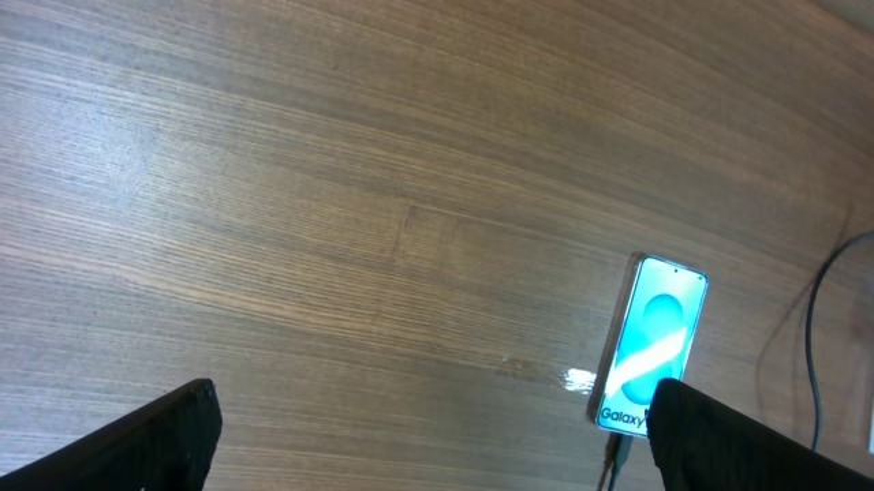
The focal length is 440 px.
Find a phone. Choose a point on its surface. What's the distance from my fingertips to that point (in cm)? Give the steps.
Where the fingertips would meet: at (433, 403), depth ≈ 9.5 cm
Phone: at (669, 287), depth ≈ 36.7 cm
Forward = object depth − fingertip depth = 36.7 − 9.5 = 27.2 cm
Right of the fingertips ≈ 19.4 cm
Down from the fingertips ≈ 0.0 cm
Distance = √(forward² + right² + down²) = √(27.2² + 19.4² + 0.0²) = 33.4 cm
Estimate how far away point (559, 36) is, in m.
0.340
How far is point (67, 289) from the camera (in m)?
0.265
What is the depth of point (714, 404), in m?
0.078
